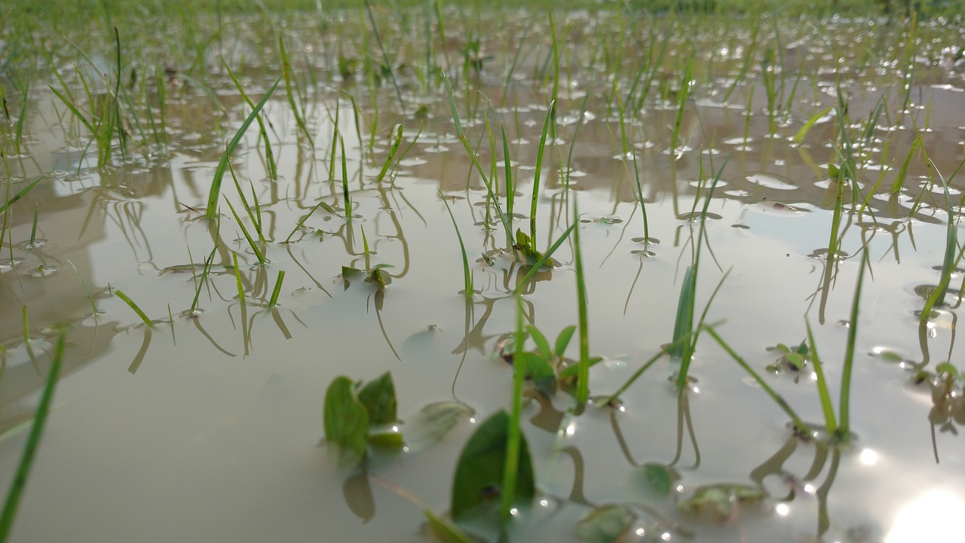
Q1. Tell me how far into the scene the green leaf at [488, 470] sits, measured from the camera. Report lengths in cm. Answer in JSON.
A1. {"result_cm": 20.3}

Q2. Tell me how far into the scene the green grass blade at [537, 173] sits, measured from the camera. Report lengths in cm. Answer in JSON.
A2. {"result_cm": 32.1}

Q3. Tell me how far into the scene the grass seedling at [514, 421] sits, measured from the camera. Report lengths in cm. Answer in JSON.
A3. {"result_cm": 18.5}

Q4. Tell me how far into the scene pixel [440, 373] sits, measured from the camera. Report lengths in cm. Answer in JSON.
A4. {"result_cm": 25.6}

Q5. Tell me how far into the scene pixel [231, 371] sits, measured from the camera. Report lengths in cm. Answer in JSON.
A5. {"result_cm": 25.7}

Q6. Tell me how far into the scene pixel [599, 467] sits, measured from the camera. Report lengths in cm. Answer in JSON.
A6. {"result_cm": 21.9}

